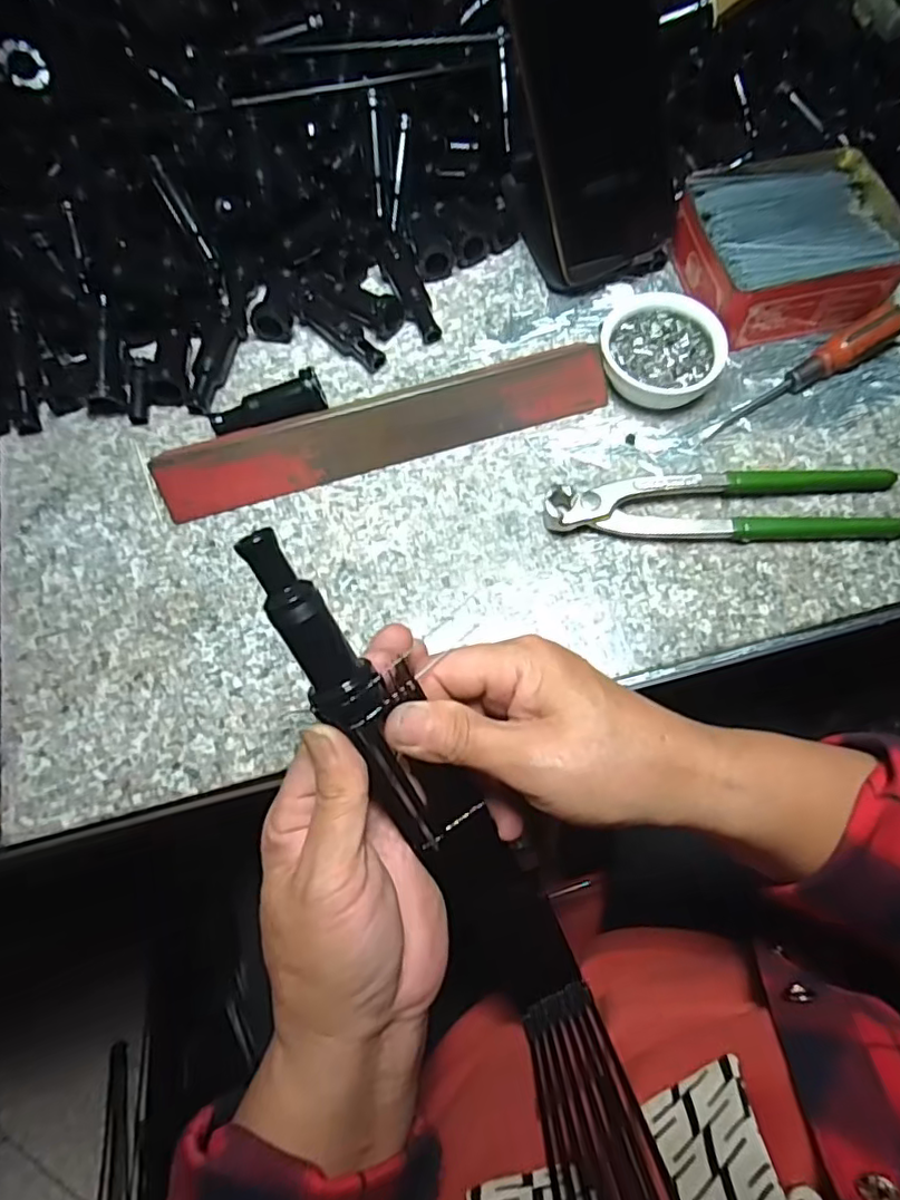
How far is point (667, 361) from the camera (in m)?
0.378
